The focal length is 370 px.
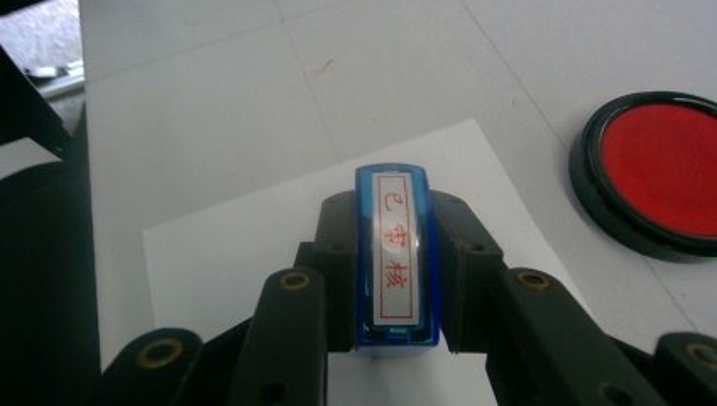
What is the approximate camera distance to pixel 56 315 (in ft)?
0.484

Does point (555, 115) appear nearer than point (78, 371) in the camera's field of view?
No

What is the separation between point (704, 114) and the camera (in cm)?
14.3

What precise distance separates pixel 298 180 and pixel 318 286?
9.4 centimetres

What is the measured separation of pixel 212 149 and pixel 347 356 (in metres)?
0.106

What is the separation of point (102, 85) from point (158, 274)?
0.360ft

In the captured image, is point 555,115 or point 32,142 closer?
point 555,115

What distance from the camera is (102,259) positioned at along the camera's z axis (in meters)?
0.148

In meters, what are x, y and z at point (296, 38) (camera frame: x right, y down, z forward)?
(-0.032, -0.085, 0.189)

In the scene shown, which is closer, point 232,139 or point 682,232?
point 682,232

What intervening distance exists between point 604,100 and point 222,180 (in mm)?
173

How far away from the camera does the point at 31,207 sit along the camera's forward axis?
0.592 ft

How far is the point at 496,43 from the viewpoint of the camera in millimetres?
180

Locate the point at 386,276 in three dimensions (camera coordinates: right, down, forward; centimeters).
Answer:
(0.6, 1.6, 8.0)

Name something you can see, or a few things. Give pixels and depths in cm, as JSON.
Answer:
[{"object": "blue stamp", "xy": [398, 254], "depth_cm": 8.1}]

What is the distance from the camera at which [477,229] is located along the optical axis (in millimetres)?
82

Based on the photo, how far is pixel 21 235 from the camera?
6.66 inches

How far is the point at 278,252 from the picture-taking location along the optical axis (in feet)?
0.474
